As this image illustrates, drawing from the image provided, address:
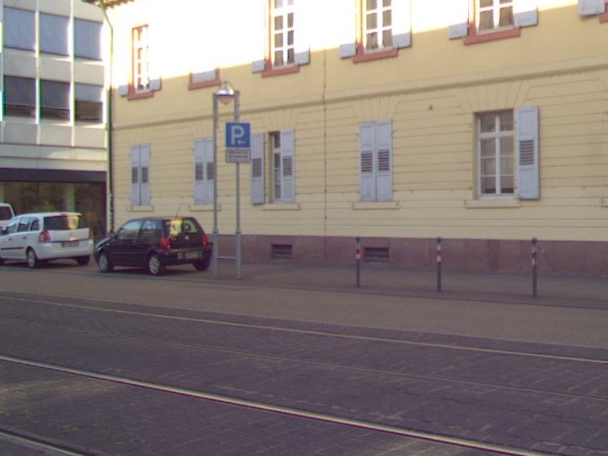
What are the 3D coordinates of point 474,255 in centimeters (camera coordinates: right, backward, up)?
(402, -1871, -63)

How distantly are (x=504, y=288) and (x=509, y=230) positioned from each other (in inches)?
118

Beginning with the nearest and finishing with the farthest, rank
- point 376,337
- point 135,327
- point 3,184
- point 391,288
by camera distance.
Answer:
point 376,337
point 135,327
point 391,288
point 3,184

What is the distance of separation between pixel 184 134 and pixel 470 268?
11.6 m

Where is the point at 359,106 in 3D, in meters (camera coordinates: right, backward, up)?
(1.48, -21.23, 3.11)

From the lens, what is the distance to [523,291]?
48.7 ft

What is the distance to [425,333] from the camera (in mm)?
10288

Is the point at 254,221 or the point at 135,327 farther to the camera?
the point at 254,221

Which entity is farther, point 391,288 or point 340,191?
point 340,191

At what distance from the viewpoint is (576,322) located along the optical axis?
10.9m

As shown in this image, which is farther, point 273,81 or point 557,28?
point 273,81

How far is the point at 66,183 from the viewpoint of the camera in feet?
133

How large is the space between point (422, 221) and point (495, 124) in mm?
2899

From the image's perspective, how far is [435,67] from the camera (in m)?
19.4

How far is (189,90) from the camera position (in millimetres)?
26217

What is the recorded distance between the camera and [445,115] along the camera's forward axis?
758 inches

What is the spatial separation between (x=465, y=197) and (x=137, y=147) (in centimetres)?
1358

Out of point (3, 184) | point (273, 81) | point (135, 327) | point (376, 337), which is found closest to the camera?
point (376, 337)

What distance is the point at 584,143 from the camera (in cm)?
1674

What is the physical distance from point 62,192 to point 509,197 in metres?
36.2

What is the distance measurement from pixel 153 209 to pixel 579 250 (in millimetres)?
15459

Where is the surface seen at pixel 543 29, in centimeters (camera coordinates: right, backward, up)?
(527, -1735, 423)

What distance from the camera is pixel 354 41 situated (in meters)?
21.3
